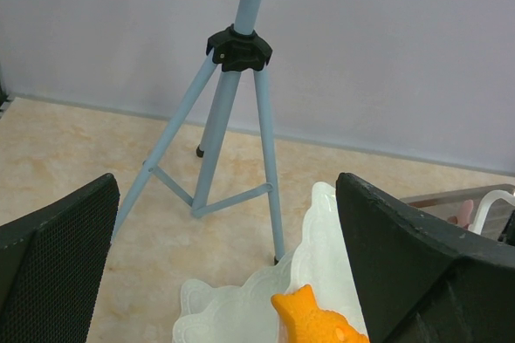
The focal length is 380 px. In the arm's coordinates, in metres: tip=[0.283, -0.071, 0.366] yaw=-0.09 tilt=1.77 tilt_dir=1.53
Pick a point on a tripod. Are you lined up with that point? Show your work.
Tripod: pixel (237, 50)
Where the gripper would land, going straight down: below the picture
Offset right in the picture: about 0.018 m
Offset up in the picture: about 0.220 m
Picture right, in the arm's axes = (cos(yaw), sin(yaw)) = (cos(-0.09), sin(-0.09)) = (0.996, -0.090)
Picture up, in the arm's axes = (-sin(yaw), cos(yaw)) = (0.090, 0.996)
Move = offset right * picture right + offset up * picture up = 0.018 * (0.996, -0.090) + 0.220 * (0.090, 0.996) = (0.038, 0.217) m
New position = tip + move = (0.283, -0.071) + (0.038, 0.217) = (0.321, 0.146) m
Length of the move = sqrt(0.038^2 + 0.217^2) = 0.220 m
Lined up (within 0.02 m)? 0.220 >= 0.02, so no
